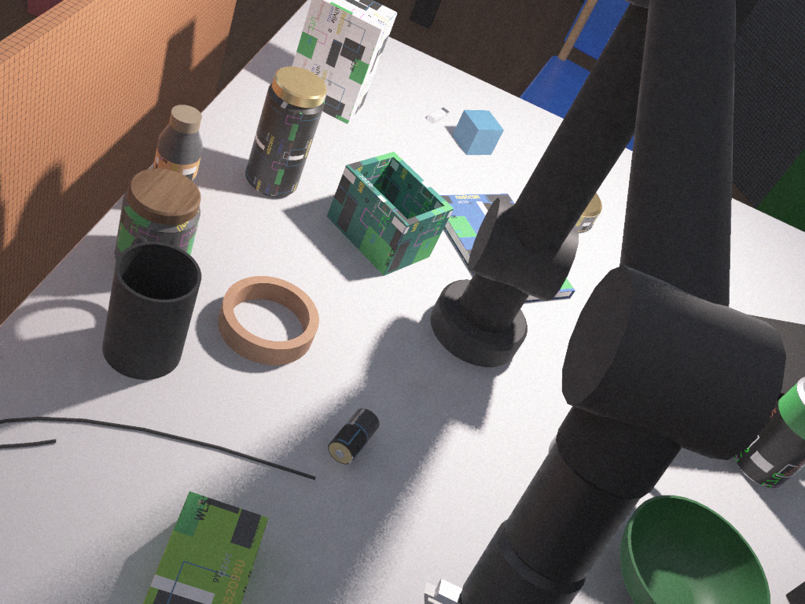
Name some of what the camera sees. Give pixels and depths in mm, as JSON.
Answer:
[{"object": "bin", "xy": [381, 219], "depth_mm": 943}, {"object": "jar", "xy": [159, 210], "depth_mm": 781}]

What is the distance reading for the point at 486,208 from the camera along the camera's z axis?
1106 millimetres

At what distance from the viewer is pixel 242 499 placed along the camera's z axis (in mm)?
718

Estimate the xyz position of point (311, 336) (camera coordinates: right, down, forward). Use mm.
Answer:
(-88, 33, 836)

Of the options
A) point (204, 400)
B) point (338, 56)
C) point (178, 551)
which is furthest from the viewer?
point (338, 56)

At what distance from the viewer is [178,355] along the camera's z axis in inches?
30.49

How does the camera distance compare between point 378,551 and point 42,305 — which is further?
point 42,305

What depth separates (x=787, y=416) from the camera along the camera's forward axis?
0.891 meters

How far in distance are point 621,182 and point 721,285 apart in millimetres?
867

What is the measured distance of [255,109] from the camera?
1.105m

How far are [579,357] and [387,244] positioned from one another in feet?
1.651

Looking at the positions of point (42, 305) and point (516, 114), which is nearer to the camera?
point (42, 305)

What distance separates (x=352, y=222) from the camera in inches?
38.52

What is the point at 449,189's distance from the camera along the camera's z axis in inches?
44.49

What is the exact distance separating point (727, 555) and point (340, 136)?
0.677 metres

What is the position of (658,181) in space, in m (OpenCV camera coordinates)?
(0.149, -0.070, 0.503)

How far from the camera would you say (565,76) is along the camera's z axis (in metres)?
2.627
